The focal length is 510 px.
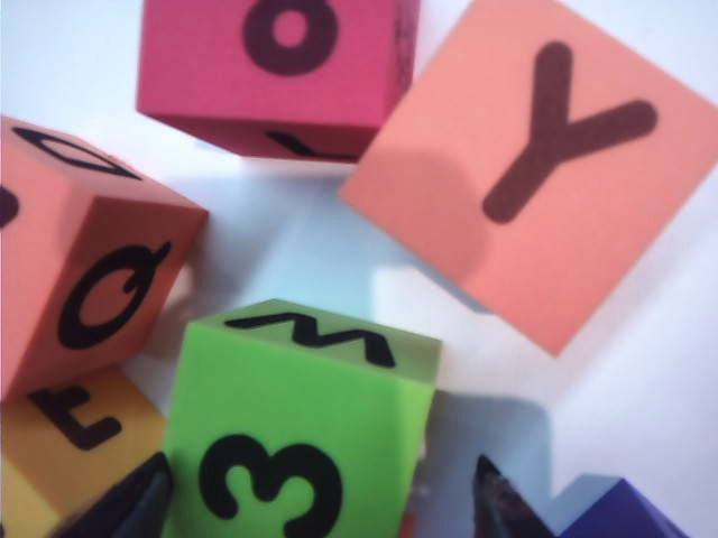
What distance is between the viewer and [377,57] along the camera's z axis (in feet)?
0.303

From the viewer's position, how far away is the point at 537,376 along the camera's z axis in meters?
0.139

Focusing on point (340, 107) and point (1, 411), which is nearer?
point (340, 107)

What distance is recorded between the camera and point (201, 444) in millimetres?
101

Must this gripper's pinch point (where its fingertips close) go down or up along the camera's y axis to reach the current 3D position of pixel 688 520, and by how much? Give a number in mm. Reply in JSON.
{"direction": "down", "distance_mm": 28}

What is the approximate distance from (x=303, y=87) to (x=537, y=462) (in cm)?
11.4

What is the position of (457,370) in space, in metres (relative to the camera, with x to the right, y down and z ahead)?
(0.025, 0.028, 0.142)

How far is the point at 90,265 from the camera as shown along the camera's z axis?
113 mm

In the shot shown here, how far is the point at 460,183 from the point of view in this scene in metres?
0.090

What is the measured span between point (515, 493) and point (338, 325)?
0.195 feet

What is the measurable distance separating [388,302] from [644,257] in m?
0.068

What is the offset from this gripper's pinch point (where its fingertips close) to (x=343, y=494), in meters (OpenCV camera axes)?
(0.005, 0.005, 0.002)

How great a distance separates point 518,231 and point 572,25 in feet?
0.117

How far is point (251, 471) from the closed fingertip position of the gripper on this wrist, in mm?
15

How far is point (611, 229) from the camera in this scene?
0.285 ft

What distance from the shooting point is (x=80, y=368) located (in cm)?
13.1

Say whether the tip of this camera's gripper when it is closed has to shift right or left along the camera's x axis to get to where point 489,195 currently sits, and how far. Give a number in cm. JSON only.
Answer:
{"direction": "right", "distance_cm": 3.1}

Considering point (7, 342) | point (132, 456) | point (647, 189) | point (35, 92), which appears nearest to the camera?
point (647, 189)

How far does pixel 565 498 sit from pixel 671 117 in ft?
0.339

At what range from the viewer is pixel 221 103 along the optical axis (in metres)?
0.097

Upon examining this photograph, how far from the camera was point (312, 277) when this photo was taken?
148 millimetres

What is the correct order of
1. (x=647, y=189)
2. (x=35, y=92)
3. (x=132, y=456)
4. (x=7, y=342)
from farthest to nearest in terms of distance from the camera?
(x=35, y=92) > (x=132, y=456) > (x=7, y=342) > (x=647, y=189)

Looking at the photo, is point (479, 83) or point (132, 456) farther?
point (132, 456)

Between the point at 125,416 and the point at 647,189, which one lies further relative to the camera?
the point at 125,416

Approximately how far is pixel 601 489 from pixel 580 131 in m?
0.101

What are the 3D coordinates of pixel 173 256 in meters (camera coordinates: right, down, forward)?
(-0.056, -0.004, 0.145)

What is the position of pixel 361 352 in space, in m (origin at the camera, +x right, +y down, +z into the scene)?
(-0.001, 0.017, 0.108)
